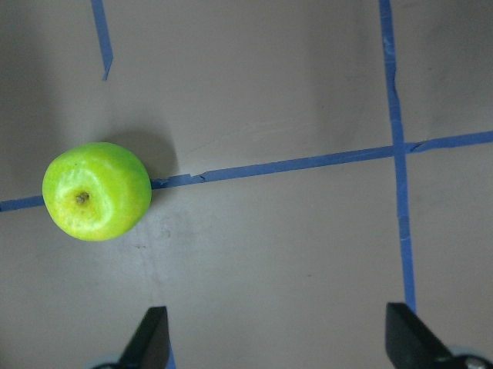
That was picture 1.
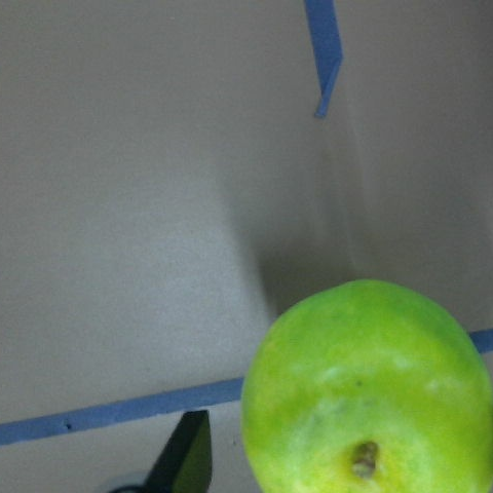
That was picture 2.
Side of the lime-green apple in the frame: right.
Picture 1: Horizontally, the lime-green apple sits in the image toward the left.
